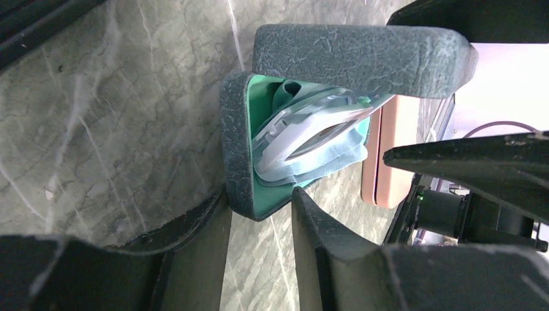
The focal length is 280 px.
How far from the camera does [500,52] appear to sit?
0.47 m

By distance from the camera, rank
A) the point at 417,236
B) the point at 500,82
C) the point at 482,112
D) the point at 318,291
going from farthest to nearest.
1. the point at 482,112
2. the point at 500,82
3. the point at 417,236
4. the point at 318,291

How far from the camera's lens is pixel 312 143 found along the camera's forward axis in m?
0.14

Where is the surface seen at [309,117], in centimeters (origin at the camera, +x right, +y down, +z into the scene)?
(1.6, -1.7, 12.2)

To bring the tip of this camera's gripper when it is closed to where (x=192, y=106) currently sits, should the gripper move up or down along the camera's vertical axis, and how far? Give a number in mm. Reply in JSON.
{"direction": "up", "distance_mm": 41}

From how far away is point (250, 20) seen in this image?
0.15 m

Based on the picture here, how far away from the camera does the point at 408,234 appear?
413 millimetres

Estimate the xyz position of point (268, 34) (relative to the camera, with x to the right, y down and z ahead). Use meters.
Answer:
(-0.002, -0.044, 0.099)

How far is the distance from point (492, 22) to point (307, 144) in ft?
0.30

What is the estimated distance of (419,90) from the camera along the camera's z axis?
0.08 m

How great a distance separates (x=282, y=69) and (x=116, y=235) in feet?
0.30

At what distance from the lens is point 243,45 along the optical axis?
14.7 cm

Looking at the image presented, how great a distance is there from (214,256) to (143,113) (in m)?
0.06

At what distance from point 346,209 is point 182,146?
0.620 ft

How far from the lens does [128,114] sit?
0.11m

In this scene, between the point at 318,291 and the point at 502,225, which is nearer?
the point at 318,291

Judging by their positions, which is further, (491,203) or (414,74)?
(491,203)

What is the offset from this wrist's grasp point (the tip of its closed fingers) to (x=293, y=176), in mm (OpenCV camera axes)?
(16, -8, -12)

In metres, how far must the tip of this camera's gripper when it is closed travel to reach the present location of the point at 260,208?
0.02

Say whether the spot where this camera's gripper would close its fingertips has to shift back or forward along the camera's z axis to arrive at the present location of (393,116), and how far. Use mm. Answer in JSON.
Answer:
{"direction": "forward", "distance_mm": 106}

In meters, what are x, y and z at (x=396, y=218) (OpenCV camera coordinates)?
(0.177, 0.088, 0.402)

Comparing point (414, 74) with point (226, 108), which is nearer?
point (414, 74)

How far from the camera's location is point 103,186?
0.11 m

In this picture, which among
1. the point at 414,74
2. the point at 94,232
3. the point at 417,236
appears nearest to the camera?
the point at 414,74

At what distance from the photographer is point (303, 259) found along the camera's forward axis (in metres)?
0.09

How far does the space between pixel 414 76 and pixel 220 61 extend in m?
0.09

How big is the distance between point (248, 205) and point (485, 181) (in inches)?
3.70
